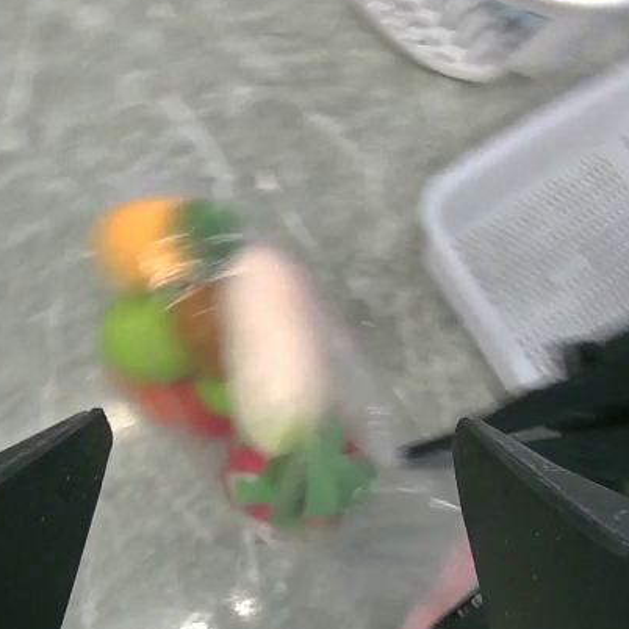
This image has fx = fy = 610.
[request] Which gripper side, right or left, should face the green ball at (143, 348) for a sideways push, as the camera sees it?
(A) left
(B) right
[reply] (A)
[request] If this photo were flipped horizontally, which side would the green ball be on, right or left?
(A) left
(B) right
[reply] (B)
